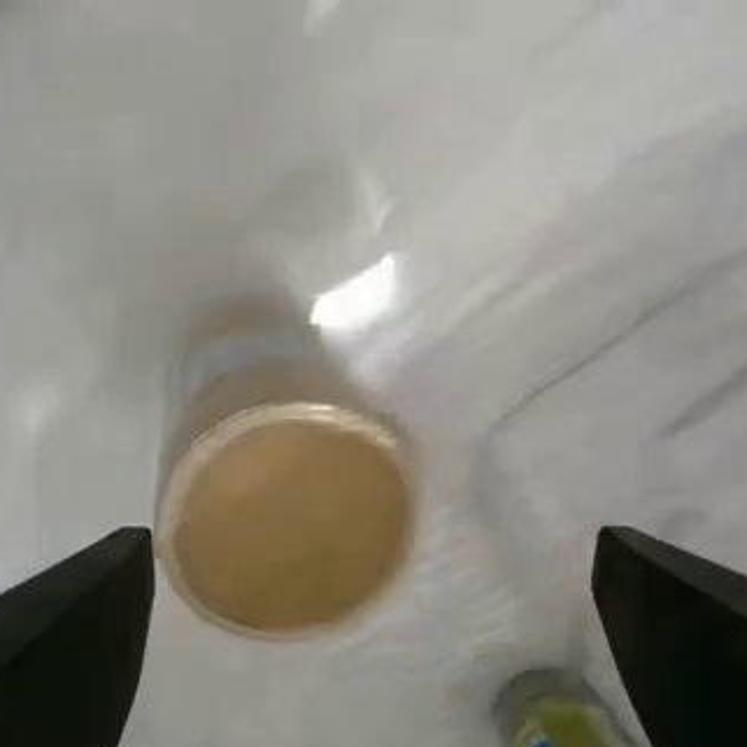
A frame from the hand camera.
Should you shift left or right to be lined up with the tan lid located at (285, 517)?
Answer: Confirmed: left.
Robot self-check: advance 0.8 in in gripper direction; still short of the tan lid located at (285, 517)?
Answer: yep
